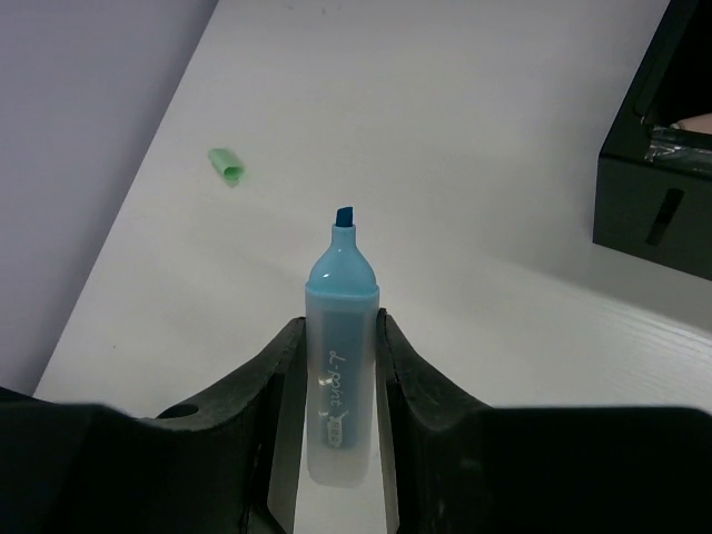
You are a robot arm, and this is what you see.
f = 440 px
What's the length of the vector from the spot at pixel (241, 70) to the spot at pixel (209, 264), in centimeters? Roughly 23.2 centimeters in a straight line.
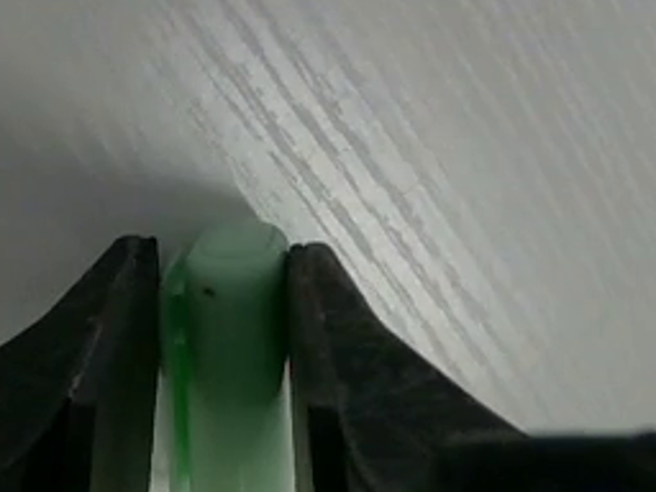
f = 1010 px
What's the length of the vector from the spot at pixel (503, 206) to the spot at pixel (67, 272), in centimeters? Roughly 7.3 centimeters in a straight line.
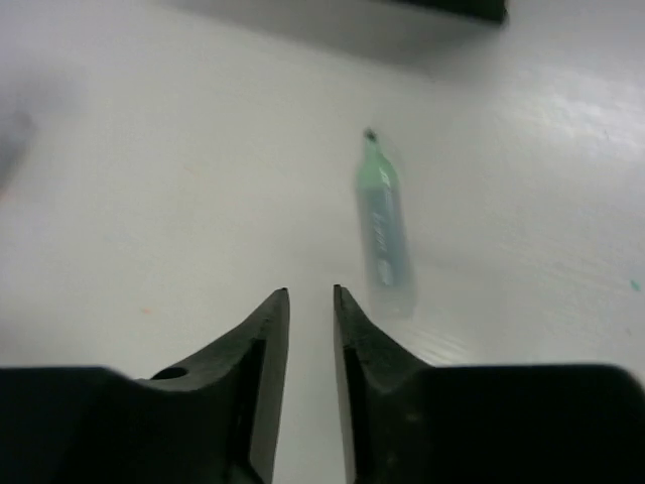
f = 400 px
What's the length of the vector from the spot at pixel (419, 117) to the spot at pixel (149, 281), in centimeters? Roughly 22.4 centimeters in a straight line.
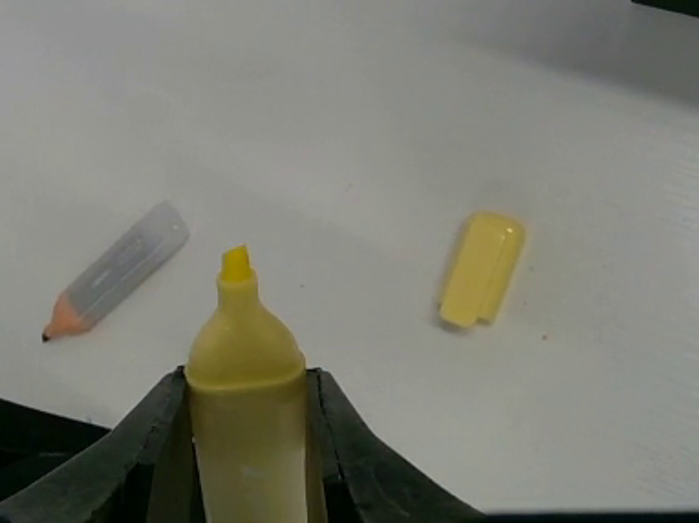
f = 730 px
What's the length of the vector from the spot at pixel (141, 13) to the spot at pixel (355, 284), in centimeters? Roughly 19.0 centimeters in a straight line.
